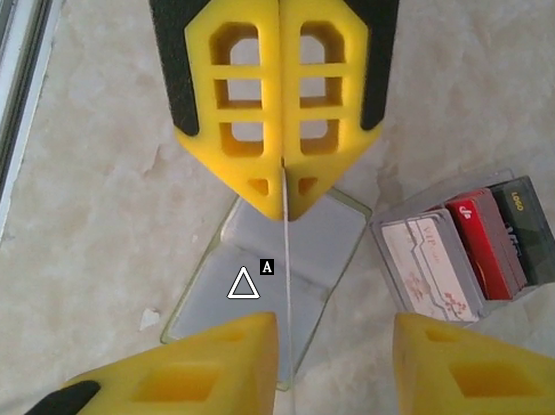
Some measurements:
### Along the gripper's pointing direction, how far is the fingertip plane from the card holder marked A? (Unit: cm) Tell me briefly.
Around 19.5 cm forward.

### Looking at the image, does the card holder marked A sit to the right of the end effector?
No.

